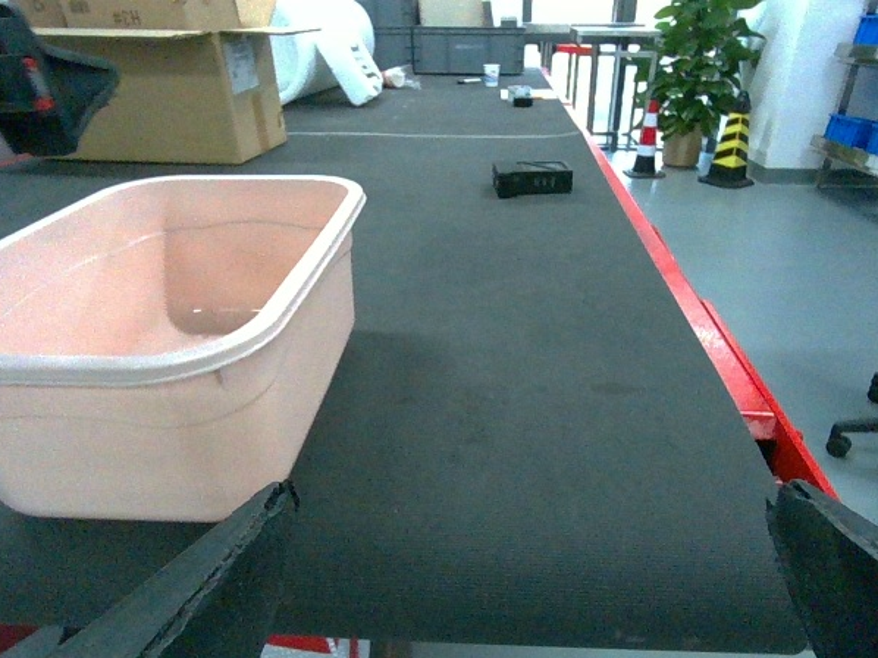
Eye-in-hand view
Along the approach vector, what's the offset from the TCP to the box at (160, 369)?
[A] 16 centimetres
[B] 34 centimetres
A

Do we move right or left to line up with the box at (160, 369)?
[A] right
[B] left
B

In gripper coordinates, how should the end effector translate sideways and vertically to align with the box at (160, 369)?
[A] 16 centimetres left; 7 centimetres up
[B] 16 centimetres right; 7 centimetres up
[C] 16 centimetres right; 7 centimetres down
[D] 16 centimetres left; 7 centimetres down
D

